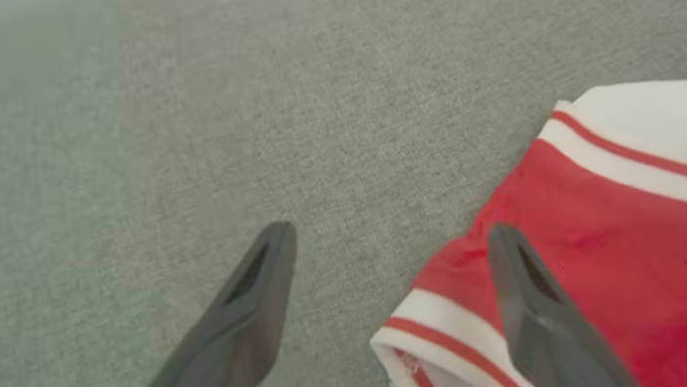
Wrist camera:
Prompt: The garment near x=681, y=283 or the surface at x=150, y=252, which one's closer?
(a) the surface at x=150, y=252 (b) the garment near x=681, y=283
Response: b

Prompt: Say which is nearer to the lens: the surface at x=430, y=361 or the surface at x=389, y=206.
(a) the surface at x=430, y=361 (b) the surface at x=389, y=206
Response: a

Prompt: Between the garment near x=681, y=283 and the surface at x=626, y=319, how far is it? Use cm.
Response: 2.0 cm

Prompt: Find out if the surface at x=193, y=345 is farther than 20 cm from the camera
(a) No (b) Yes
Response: a

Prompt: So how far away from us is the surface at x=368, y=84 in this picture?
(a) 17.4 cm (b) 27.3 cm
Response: a

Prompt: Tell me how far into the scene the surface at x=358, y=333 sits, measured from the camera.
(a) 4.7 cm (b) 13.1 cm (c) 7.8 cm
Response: b

